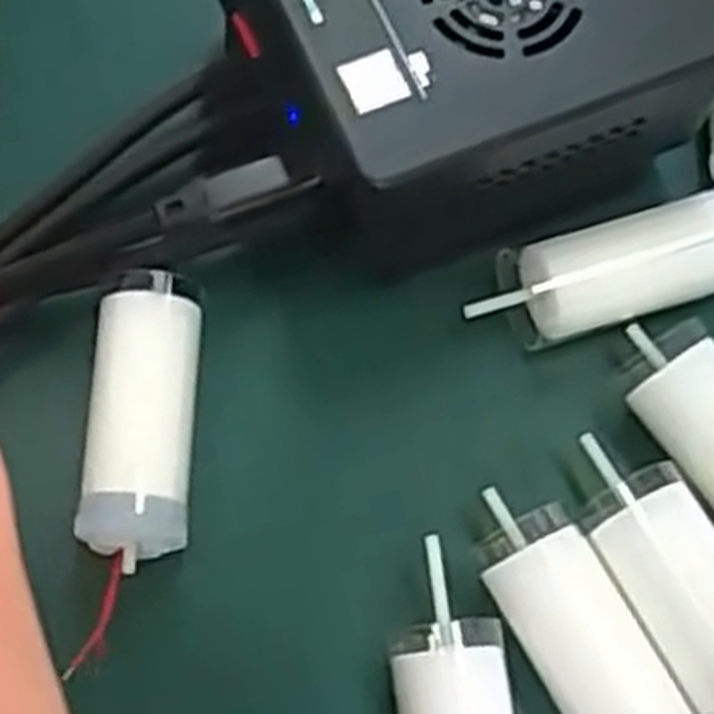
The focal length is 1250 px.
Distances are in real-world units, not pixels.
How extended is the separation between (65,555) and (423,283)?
92mm

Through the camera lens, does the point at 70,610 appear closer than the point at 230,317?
Yes

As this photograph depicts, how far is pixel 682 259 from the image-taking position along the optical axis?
253 millimetres

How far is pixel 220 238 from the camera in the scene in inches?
10.19

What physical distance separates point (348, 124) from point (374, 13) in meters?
0.02

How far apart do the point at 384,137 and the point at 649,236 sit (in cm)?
6.4

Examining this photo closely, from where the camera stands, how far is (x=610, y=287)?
0.825ft

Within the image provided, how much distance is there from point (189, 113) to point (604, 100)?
0.09 m

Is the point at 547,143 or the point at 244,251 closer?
the point at 547,143

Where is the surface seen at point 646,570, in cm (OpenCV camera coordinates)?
(5.2, 3.9, 23.1)

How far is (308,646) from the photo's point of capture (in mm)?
245

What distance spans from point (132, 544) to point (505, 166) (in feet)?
0.32

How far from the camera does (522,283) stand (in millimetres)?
252

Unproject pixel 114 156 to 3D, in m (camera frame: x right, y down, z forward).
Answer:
(-0.051, -0.042, 0.259)

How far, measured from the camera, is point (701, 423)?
0.792 feet

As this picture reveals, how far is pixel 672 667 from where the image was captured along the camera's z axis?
0.23 m

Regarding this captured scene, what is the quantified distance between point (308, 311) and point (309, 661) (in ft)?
0.23

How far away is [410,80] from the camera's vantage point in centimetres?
22.4

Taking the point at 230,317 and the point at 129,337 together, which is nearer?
the point at 129,337

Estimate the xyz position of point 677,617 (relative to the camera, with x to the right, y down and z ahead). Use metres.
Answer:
(0.057, 0.047, 0.230)

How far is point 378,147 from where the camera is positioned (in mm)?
220
